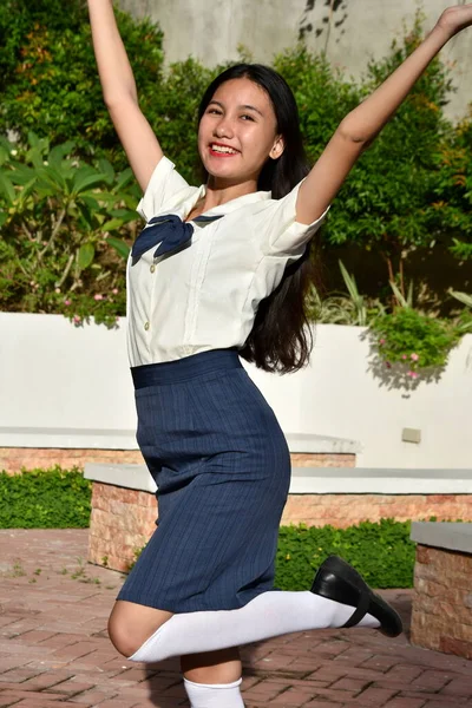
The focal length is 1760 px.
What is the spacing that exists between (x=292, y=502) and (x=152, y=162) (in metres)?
4.65

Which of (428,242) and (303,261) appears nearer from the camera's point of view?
(303,261)

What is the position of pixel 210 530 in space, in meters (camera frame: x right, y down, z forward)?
(-0.06, 0.38, 3.82)

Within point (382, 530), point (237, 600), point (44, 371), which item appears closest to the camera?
point (237, 600)

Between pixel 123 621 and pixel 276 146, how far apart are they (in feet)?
4.14

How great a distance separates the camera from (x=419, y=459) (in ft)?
44.5

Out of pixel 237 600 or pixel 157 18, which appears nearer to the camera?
pixel 237 600

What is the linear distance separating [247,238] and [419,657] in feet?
10.5

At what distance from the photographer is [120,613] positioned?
3767 millimetres

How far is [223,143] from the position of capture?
4194 mm

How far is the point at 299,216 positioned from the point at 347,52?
12138 millimetres

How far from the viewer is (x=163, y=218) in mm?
4121

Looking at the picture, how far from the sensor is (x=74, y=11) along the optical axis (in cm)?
1668

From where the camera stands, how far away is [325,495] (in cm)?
907

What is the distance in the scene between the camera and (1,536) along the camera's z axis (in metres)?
10.4

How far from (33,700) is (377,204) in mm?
9071

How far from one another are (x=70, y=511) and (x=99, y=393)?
2.95 meters

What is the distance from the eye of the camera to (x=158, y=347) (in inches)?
155

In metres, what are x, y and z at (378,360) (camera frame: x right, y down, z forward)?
(1.13, 0.05, 13.93)

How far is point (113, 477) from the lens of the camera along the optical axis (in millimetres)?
9161

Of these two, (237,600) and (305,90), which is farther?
(305,90)

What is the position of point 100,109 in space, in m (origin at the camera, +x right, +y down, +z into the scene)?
(-1.24, -2.26, 16.20)

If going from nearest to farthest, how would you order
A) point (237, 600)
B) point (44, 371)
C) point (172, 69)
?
1. point (237, 600)
2. point (44, 371)
3. point (172, 69)
